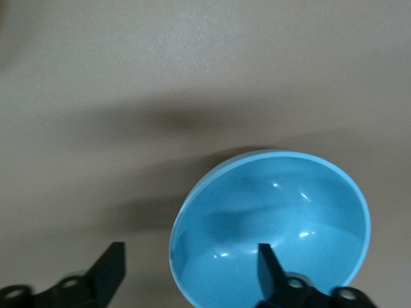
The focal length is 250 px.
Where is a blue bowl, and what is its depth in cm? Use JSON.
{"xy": [283, 205], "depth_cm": 19.7}
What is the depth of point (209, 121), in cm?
18.7
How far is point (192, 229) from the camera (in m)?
0.188
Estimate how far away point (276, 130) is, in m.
0.193
